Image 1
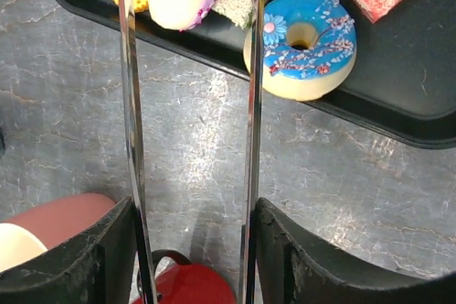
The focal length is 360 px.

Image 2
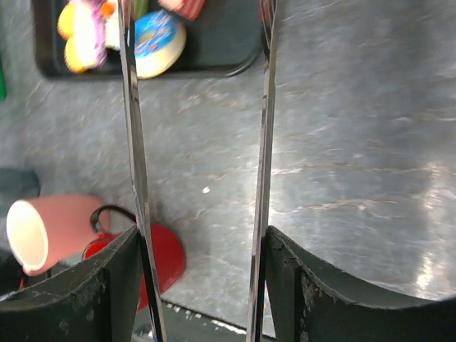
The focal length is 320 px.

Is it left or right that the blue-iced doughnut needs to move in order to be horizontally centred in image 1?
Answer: Left
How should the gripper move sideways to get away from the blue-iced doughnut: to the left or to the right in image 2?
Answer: Right
